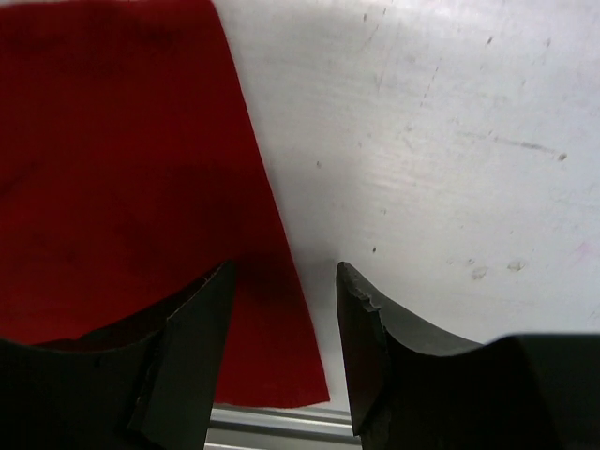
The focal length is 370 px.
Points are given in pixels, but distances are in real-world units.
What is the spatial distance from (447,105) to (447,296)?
8.4 cm

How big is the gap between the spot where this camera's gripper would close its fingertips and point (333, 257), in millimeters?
22

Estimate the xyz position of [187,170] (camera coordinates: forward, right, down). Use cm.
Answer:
(13.6, -4.2, -2.2)

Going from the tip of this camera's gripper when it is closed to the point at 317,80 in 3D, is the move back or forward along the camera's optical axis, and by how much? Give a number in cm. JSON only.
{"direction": "back", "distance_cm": 2.7}

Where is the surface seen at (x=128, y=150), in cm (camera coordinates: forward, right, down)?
(13.2, -6.2, -2.9)

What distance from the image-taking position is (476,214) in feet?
0.47

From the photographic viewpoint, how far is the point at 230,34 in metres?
0.12

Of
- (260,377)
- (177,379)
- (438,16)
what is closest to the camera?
(177,379)

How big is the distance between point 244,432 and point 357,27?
0.709ft

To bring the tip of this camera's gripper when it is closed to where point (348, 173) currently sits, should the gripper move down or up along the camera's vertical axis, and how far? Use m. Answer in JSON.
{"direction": "up", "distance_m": 0.038}

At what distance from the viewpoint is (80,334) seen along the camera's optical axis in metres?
0.17

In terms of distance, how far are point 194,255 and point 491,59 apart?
130mm

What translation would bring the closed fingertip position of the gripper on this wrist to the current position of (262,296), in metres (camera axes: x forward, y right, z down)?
(0.015, -0.010, 0.013)

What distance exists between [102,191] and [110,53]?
0.05m

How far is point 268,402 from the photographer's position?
0.638 ft

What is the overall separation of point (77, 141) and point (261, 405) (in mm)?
154

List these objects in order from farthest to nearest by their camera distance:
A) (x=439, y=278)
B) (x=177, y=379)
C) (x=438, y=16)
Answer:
(x=439, y=278) > (x=438, y=16) > (x=177, y=379)

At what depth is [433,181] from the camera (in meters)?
0.14

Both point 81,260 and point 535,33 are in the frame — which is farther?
point 81,260

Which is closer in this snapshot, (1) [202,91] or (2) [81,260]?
(1) [202,91]

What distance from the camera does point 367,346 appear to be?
8.7 centimetres

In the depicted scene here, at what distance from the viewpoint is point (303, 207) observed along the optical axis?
14.4cm

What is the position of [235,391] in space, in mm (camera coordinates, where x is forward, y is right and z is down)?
(191, -34, 84)

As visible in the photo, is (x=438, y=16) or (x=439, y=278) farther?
(x=439, y=278)

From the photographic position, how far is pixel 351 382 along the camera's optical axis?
11.1cm

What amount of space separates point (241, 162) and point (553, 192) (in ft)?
0.39

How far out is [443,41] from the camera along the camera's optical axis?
116 mm
